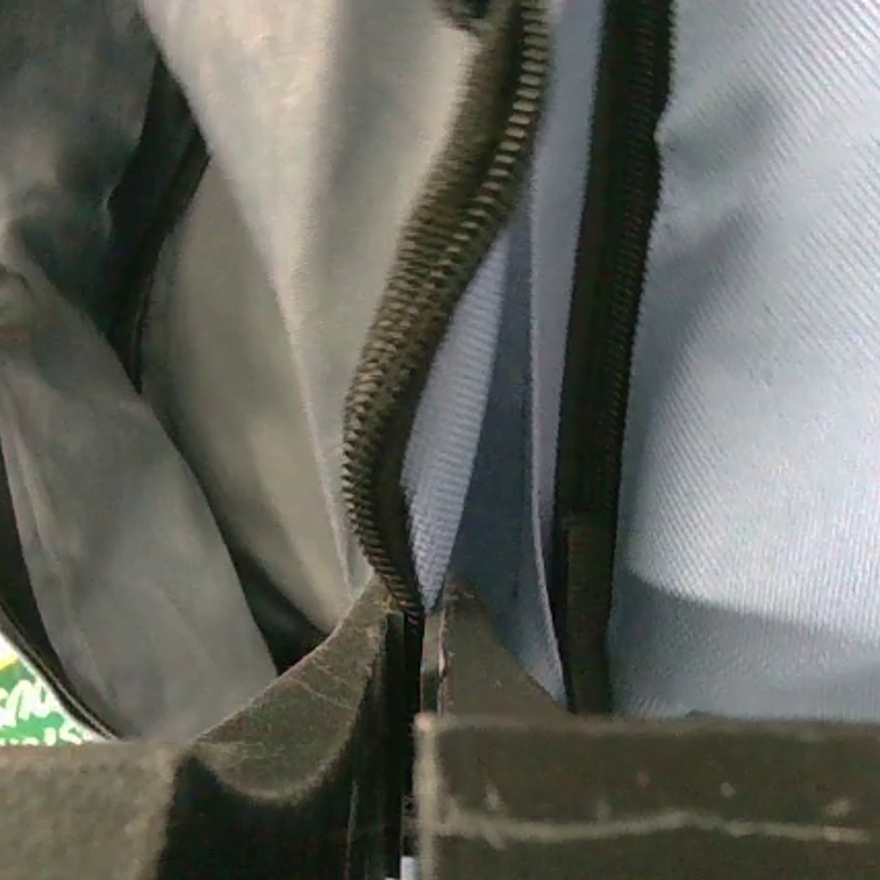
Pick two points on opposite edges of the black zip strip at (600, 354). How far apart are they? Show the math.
True span ≈ 1.1 cm
Opposite edges: (565, 351), (631, 357)
Apparent span = √((631 - 565)² + (357 - 351)²) = 66 px
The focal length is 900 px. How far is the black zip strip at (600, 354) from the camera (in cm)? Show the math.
Depth = focal length · true span / apparent span = 900 · 1.1 / 66 = 15.0 cm
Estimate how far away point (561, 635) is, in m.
0.16
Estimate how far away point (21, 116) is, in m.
0.24
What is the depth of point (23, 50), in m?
0.24
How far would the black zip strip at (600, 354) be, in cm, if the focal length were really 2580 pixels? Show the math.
Depth = focal length · true span / apparent span = 2580 · 1.1 / 66 = 43.0 cm
